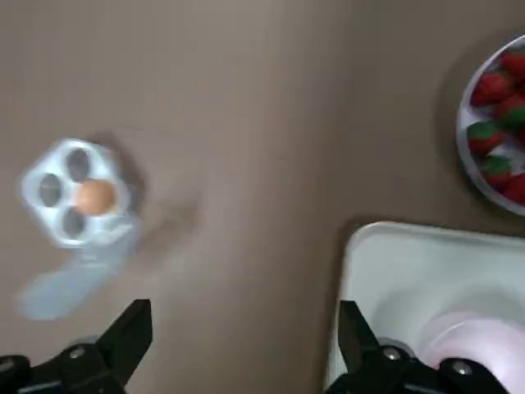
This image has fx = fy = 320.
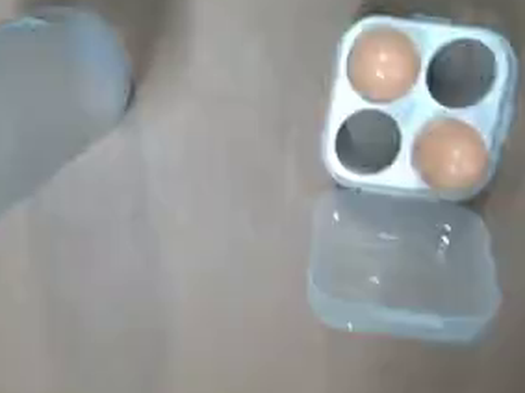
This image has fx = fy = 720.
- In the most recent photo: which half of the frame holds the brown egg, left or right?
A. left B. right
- B
